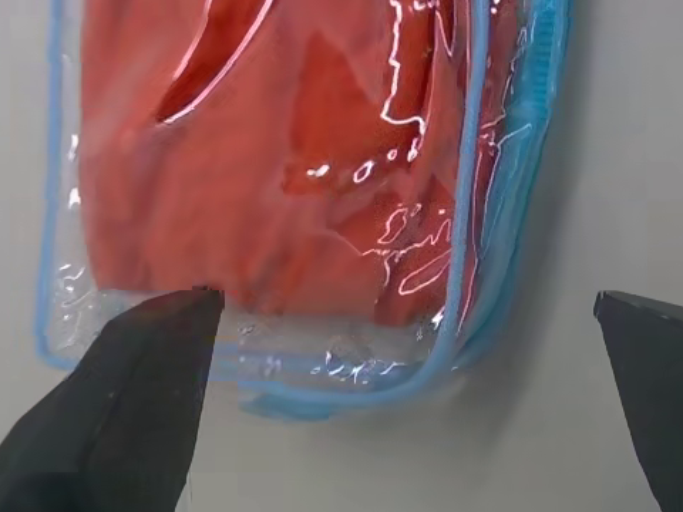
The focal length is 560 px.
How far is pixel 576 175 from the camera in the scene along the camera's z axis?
136 millimetres

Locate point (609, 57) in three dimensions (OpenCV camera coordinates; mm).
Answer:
(66, -49, 134)

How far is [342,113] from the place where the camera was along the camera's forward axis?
0.150 meters

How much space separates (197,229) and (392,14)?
3.25 inches

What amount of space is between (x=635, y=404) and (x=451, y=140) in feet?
0.252

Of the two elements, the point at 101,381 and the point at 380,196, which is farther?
the point at 380,196

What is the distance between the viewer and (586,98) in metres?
0.136

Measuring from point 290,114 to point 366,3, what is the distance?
0.116 ft

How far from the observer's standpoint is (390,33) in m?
0.143

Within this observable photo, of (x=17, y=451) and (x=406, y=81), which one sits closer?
(x=17, y=451)

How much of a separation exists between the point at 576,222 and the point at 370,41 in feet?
0.232

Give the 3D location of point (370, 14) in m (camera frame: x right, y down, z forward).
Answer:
(0.008, -0.063, 0.146)

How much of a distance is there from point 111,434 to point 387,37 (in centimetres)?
11.8

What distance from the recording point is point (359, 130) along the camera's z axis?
147mm

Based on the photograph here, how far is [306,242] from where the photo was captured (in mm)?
156

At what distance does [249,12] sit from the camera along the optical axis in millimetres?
160

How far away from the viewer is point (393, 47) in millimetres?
143

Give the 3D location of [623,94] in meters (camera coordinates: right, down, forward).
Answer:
(0.069, -0.040, 0.132)

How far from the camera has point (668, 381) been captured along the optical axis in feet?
0.251

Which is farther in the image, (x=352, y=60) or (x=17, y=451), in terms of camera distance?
(x=352, y=60)
